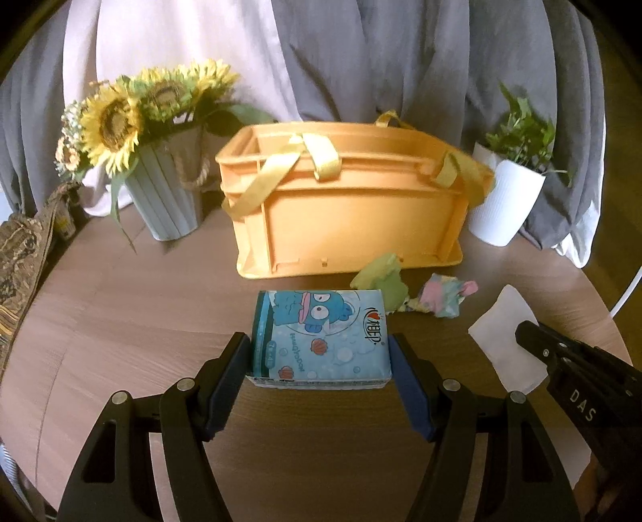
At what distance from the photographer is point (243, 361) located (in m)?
0.101

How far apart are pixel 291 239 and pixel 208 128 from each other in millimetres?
286

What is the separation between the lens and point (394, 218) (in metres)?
0.249

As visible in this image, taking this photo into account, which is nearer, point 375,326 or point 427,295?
point 375,326

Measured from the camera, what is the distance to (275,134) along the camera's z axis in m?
0.314

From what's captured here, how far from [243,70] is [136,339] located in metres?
0.419

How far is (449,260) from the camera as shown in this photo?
0.290 metres

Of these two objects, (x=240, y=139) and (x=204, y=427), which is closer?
(x=204, y=427)

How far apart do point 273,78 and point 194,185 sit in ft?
0.753

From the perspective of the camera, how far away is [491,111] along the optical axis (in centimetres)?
31.5

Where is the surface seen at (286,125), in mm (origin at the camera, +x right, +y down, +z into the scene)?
(-45, -215, 311)

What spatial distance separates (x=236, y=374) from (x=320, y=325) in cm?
4.6

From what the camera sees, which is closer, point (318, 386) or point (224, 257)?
point (318, 386)

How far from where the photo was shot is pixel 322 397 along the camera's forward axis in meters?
0.184

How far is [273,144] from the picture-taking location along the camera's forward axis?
1.061 ft

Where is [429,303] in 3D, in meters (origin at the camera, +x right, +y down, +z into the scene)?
(0.113, 0.031, 0.231)

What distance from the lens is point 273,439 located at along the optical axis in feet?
0.511

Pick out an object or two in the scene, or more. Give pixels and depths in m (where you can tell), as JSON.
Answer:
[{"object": "patterned fabric", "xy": [20, 265]}, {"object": "pastel soft toy", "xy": [445, 297], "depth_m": 0.222}, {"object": "orange crate", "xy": [349, 209], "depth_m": 0.235}, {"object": "green plant", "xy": [519, 136]}, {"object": "green soft toy", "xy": [381, 281], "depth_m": 0.229}, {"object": "blue cartoon tissue pack", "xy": [321, 339], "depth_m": 0.113}]
